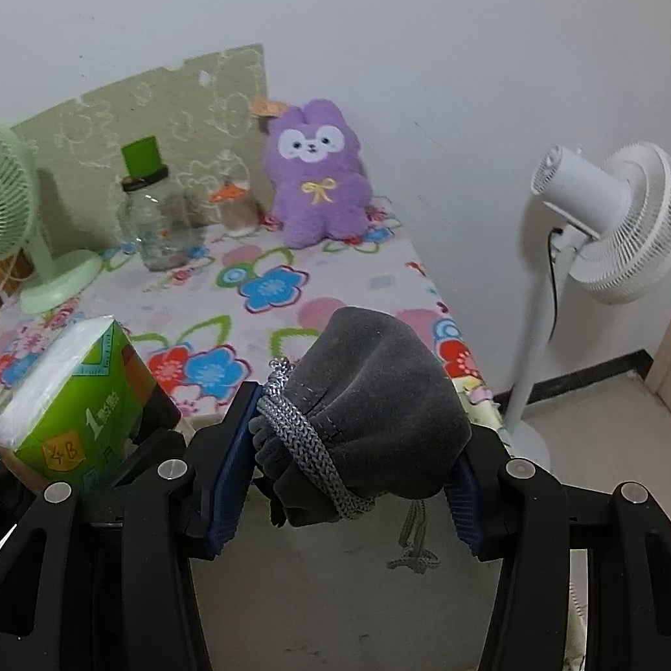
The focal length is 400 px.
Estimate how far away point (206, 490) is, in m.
0.07
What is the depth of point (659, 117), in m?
0.61
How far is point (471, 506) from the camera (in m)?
0.07
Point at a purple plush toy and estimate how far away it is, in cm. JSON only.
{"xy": [324, 193], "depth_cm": 50.7}
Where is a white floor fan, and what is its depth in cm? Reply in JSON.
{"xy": [627, 208], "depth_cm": 49.5}
